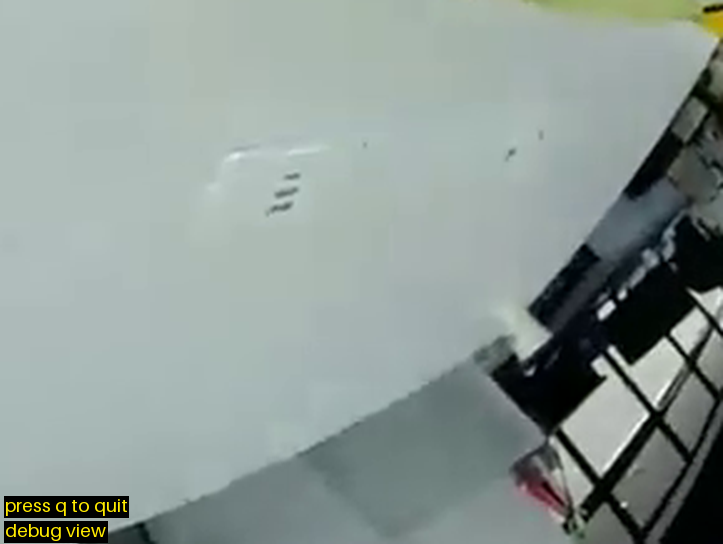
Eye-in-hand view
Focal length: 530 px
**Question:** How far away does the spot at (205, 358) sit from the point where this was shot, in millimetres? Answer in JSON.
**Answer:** {"value_mm": 337}

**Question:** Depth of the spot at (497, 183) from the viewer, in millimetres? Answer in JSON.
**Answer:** {"value_mm": 411}

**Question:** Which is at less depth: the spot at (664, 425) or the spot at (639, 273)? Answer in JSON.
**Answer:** {"value": "spot at (639, 273)"}

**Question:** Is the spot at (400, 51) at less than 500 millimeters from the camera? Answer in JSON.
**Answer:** {"value": true}

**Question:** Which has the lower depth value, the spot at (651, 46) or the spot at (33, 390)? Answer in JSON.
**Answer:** {"value": "spot at (33, 390)"}

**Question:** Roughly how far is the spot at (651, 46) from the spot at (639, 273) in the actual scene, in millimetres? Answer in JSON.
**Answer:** {"value_mm": 2516}

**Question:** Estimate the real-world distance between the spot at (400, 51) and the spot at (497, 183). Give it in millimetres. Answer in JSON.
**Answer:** {"value_mm": 216}

